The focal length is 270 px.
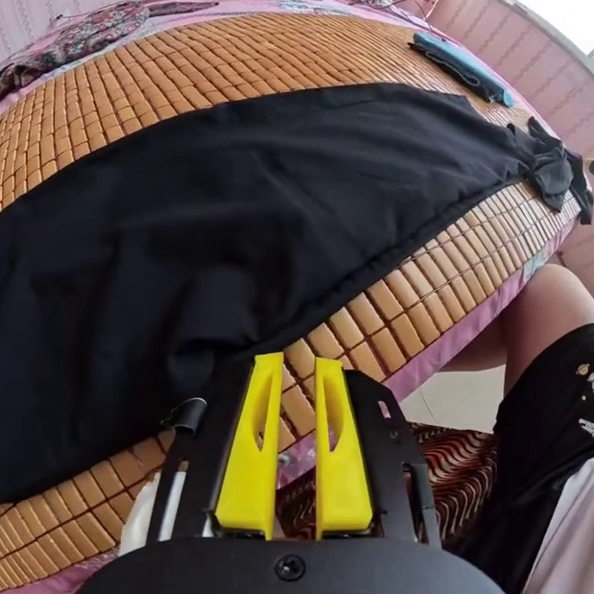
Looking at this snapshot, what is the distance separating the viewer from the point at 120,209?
0.730ft

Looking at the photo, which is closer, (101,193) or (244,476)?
(244,476)

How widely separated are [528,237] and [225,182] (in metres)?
0.436

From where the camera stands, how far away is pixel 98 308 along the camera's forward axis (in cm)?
18.4

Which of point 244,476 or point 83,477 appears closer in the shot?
point 244,476

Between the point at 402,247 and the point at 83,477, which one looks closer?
the point at 83,477

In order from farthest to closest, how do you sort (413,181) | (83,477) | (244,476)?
(413,181) > (83,477) > (244,476)

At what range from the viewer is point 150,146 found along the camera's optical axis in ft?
0.844

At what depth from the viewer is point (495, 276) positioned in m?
0.287

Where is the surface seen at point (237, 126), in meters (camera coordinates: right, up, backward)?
(-0.068, 0.204, -0.287)

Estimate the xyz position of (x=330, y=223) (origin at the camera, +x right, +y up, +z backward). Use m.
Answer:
(0.030, 0.069, -0.248)

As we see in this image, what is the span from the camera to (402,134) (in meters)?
0.330

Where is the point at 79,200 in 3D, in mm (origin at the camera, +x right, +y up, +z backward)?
(-218, 111, -219)

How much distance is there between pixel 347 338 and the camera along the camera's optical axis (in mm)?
227

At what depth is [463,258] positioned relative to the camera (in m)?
0.283

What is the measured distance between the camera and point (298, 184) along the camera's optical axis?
26.1 cm

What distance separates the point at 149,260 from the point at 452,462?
41.5 cm

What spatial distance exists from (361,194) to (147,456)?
0.309 metres

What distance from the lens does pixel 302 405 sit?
0.201 meters

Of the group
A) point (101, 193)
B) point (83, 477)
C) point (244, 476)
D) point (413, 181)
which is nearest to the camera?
point (244, 476)

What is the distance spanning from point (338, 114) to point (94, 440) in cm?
44.5

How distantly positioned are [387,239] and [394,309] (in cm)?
7.0

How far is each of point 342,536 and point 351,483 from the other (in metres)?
0.015
